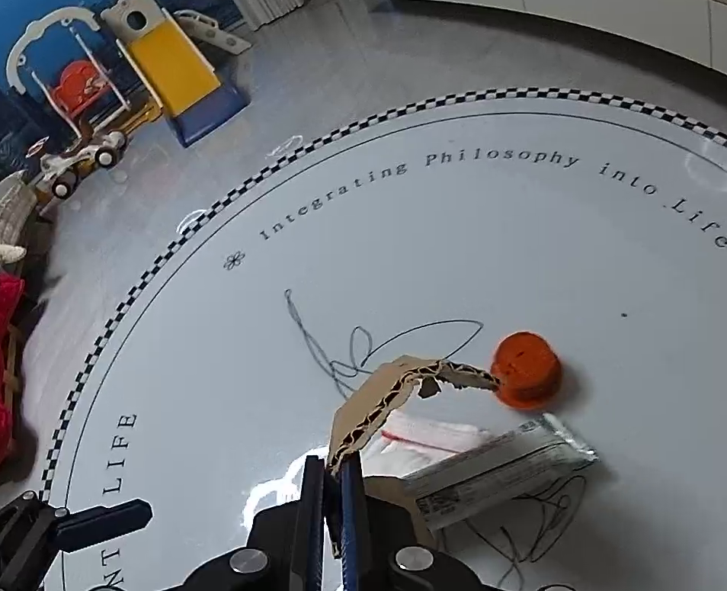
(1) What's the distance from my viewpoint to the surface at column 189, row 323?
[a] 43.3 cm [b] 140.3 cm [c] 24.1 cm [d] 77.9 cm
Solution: a
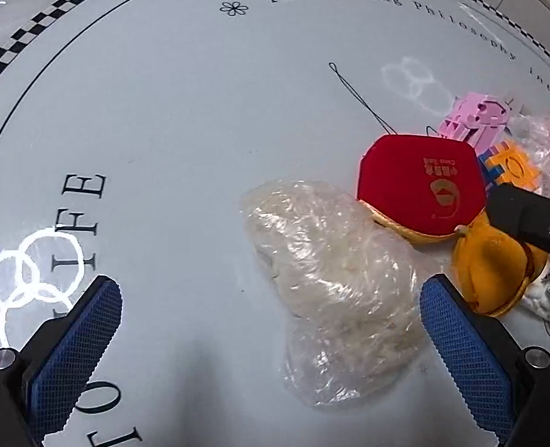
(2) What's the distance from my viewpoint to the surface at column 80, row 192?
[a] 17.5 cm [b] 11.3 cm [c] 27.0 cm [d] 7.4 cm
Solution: a
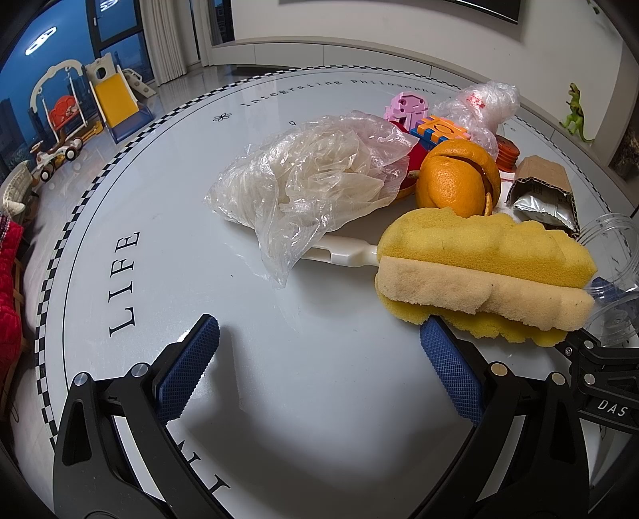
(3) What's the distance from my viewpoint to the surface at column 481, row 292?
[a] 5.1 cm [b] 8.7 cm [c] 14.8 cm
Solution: b
